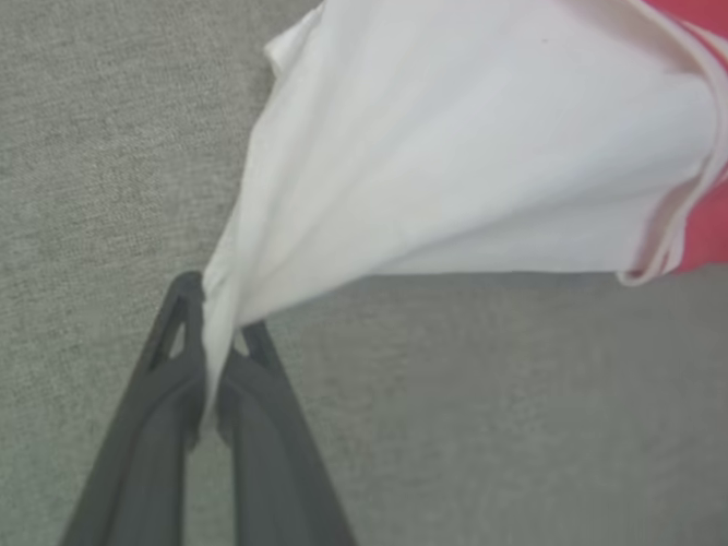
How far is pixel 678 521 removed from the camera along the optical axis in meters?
0.182

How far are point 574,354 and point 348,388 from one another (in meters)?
0.071

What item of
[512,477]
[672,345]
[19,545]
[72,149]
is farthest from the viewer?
[672,345]

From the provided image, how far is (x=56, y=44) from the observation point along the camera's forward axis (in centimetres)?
15.2

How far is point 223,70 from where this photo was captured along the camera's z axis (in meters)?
0.164

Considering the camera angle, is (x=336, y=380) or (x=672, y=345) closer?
(x=336, y=380)

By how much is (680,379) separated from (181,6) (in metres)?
0.198

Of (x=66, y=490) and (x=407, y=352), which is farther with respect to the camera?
(x=407, y=352)

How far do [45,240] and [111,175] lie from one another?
0.028 metres

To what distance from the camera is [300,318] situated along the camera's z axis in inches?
6.17

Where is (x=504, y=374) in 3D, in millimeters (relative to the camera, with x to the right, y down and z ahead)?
(40, 30, 173)

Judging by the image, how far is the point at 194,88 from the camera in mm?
160

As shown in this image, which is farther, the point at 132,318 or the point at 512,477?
the point at 512,477

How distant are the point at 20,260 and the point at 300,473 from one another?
118 millimetres

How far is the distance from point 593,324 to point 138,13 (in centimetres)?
17.6

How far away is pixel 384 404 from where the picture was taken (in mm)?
161

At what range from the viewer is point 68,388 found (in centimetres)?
13.4

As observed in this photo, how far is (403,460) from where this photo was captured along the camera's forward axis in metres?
0.160

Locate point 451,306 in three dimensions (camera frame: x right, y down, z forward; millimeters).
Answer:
(25, 10, 171)

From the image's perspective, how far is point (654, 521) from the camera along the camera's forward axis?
180 millimetres

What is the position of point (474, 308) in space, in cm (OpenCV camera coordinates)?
(3.2, 1.0, 17.3)

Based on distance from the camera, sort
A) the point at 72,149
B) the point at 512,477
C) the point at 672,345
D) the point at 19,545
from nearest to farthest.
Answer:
1. the point at 19,545
2. the point at 72,149
3. the point at 512,477
4. the point at 672,345

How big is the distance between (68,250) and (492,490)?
14.1cm
